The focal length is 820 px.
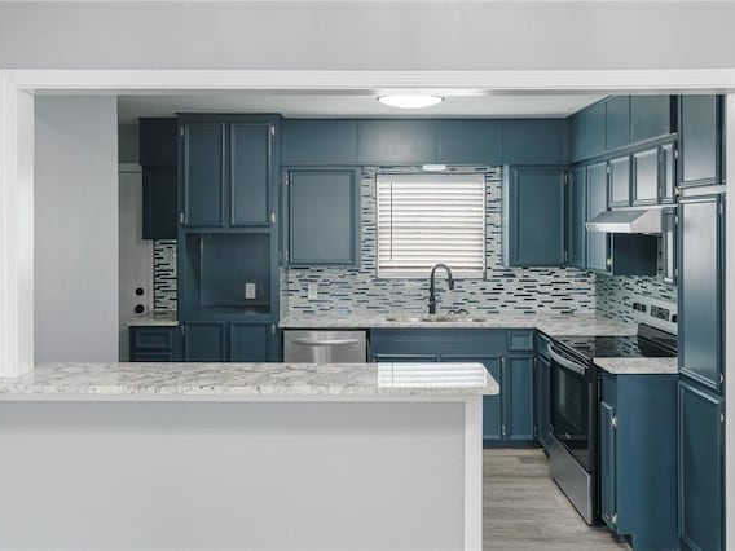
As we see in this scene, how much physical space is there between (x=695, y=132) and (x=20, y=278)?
2770 millimetres

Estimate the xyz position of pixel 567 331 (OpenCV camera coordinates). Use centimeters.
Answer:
(130, 37, 533)

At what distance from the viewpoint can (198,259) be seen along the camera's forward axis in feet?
19.8

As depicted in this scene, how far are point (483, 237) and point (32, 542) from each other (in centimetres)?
422

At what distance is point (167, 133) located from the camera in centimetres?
590

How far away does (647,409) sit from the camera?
386cm

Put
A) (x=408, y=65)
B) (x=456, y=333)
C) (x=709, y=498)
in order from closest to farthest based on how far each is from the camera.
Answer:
(x=408, y=65) < (x=709, y=498) < (x=456, y=333)

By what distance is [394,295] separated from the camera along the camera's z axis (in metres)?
6.27

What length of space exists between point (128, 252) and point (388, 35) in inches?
154

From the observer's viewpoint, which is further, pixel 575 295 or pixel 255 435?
pixel 575 295

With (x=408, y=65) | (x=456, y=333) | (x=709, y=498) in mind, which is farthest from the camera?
(x=456, y=333)

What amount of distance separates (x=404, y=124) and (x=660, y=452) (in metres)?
3.04

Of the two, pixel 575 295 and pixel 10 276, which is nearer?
pixel 10 276

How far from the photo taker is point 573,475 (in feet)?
14.9

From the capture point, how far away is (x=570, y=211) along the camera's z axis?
5935 mm

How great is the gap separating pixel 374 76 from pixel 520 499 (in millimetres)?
2924

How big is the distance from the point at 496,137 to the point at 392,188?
2.86 feet

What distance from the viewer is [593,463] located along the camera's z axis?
13.8 feet

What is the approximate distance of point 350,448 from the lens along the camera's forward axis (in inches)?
112

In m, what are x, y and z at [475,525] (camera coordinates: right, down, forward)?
(0.37, 0.86, 2.81)

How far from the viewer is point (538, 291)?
6324mm

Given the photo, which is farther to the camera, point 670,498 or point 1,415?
point 670,498

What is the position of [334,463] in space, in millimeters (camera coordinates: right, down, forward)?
(-115, 658, 2850)
